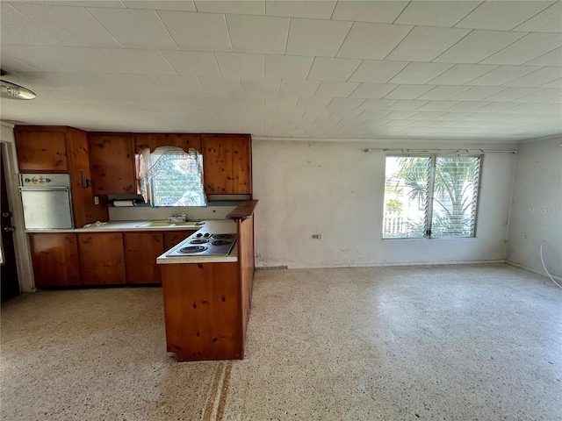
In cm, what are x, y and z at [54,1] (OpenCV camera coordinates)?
(-95, -88, 93)

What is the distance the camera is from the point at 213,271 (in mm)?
1865

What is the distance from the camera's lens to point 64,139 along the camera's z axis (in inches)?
116

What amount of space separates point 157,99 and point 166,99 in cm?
8

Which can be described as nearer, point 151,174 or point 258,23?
point 258,23

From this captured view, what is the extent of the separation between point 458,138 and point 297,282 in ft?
12.0

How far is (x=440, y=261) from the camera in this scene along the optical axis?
4.20 m

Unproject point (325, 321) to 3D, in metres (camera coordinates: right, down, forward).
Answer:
(0.50, 1.24, 2.47)

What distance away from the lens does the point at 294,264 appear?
13.1ft

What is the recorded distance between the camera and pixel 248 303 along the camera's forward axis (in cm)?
255

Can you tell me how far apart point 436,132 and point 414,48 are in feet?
8.40

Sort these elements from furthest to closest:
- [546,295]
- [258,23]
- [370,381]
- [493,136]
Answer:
[493,136]
[546,295]
[370,381]
[258,23]

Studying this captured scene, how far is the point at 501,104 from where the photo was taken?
2.15 meters

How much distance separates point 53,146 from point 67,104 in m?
1.29

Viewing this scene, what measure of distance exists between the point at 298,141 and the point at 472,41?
269 centimetres

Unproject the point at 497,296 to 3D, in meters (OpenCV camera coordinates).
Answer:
(2.97, 1.17, 3.02)

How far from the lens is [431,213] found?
4.16m

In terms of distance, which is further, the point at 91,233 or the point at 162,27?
the point at 91,233

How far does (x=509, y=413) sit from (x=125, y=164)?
4806 mm

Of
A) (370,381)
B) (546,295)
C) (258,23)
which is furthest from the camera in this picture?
(546,295)

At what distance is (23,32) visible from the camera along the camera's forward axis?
1.11 metres

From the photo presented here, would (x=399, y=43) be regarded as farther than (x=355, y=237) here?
No

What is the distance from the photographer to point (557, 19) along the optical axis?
105 centimetres
